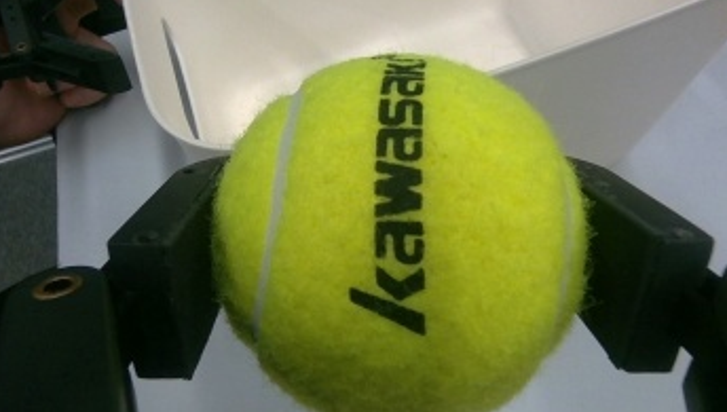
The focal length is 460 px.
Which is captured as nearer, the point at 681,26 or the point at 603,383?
the point at 681,26

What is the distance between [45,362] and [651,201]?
9.7cm

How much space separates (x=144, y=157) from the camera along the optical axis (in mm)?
321

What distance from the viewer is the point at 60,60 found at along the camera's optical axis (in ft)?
0.73

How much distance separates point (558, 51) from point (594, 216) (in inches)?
3.26

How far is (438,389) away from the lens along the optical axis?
0.07 m

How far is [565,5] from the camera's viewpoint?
0.31 m

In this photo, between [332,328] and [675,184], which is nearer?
[332,328]

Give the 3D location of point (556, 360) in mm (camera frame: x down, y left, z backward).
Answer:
(81, -101, -243)

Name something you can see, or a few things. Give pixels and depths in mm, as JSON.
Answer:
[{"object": "ball", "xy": [398, 246], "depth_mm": 64}]

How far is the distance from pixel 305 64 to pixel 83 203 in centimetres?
18.2

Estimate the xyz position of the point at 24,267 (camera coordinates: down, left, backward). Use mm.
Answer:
(139, 767, -1018)

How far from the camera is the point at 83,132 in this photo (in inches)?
13.23

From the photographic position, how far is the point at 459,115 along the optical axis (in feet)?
0.24

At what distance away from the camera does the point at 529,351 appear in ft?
0.22

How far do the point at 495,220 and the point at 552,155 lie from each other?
1.9 centimetres

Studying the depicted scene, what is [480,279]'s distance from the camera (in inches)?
2.55

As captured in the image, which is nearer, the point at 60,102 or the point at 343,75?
the point at 343,75
